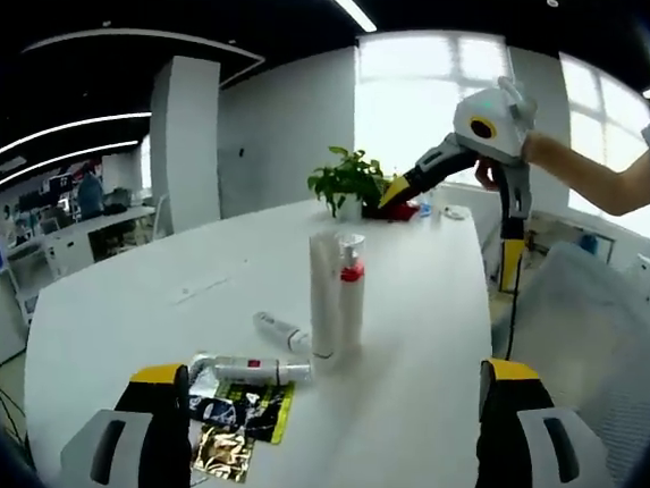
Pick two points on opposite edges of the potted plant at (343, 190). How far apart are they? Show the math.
Physical size ≈ 28.2 cm
Opposite edges: (330, 209), (364, 160)
Apparent size = √((364 − 330)² + (209 − 160)²) = 60 px
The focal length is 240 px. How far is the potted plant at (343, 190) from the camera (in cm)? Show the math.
Distance = focal length × physical size ÷ apparent size = 240 × 28.2 ÷ 60 = 112.8 cm
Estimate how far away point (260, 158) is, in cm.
297.2
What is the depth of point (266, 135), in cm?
283.9
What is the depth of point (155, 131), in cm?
205.0
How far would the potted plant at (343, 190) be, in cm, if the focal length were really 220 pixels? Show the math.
Distance = focal length × physical size ÷ apparent size = 220 × 28.2 ÷ 60 = 103.4 cm
